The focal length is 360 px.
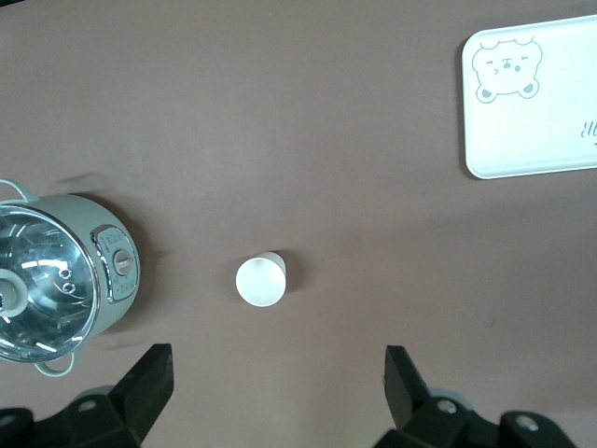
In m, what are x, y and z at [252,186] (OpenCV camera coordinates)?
(-0.083, -0.071, 0.611)

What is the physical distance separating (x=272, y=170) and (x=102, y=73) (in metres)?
0.326

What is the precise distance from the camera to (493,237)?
596mm

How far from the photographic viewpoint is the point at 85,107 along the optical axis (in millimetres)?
608

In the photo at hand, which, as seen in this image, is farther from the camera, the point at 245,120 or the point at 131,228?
the point at 131,228

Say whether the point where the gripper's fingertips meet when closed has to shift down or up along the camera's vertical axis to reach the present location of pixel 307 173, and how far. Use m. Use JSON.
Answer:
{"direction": "up", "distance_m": 0.153}

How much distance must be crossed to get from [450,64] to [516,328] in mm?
452

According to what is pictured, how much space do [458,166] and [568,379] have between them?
1.394ft

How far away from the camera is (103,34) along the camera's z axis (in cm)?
58.5

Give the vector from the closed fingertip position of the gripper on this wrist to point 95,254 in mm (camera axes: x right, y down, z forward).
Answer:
(-289, -24, 358)

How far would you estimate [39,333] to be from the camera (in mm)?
565

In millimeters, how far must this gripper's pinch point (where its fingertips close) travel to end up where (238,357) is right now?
543

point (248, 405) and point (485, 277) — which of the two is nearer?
point (485, 277)

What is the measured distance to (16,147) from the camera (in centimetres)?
62.7

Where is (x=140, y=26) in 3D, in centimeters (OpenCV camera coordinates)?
(-26.0, -32.5, 57.9)

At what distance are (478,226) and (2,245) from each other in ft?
2.486

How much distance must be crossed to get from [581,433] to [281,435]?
1.772ft

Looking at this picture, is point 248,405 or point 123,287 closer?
point 123,287

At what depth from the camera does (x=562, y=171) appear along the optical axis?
1.877 feet

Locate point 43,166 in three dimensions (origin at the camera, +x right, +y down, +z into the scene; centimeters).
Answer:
(-45.4, -10.8, 63.0)

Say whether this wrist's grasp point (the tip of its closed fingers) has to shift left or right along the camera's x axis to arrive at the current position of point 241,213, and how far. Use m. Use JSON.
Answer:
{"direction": "left", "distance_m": 0.093}

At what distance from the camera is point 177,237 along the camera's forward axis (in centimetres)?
63.6

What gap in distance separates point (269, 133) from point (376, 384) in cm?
48.2

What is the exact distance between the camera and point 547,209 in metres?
0.583

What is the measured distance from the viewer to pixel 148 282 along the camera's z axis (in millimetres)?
655
